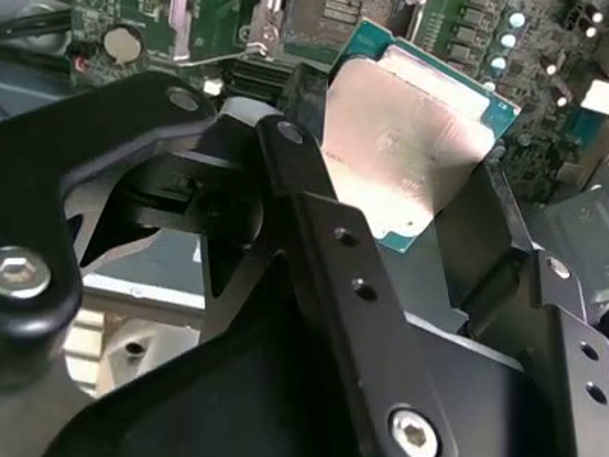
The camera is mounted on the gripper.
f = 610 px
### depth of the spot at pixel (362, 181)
151 millimetres

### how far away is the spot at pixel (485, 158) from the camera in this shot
146 millimetres

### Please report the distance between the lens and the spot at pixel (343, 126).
141 millimetres

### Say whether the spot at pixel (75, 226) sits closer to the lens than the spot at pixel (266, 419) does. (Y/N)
N

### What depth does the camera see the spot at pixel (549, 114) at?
346 millimetres

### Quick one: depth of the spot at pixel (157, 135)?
95 millimetres

